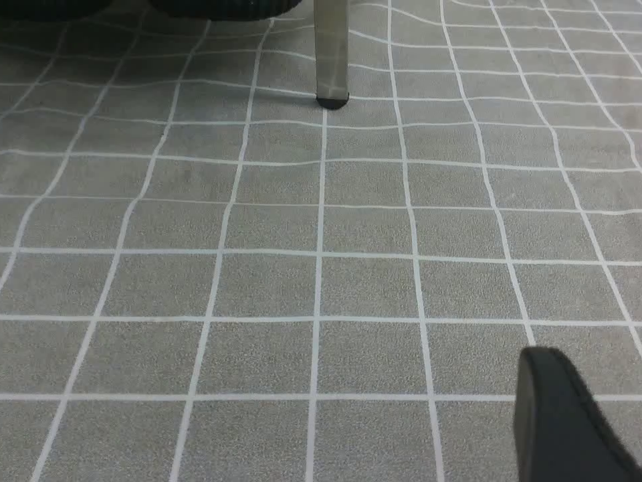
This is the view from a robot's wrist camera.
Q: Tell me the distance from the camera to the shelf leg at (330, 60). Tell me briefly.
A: Estimated at 15.0 in.
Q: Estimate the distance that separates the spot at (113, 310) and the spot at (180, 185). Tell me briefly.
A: Approximately 3.5 in.
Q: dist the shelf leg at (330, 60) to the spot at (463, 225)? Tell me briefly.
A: approx 5.6 in
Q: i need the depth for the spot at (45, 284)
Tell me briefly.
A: The camera is 11.3 in from the spot at (45, 284).
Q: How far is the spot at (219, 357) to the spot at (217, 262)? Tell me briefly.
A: Somewhere around 2.2 in.
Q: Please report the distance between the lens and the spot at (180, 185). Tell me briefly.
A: 13.4 in from the camera.
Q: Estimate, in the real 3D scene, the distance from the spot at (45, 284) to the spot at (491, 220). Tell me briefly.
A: 8.6 in
